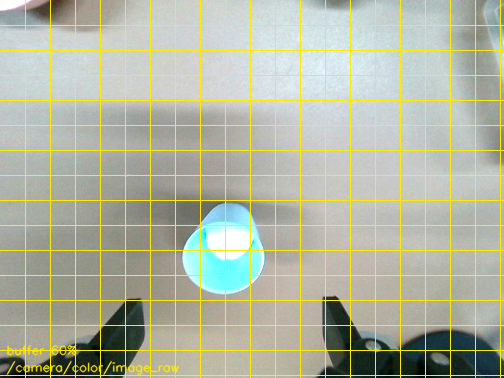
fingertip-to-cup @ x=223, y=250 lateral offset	left by 2 cm
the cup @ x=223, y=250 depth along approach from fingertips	18 cm
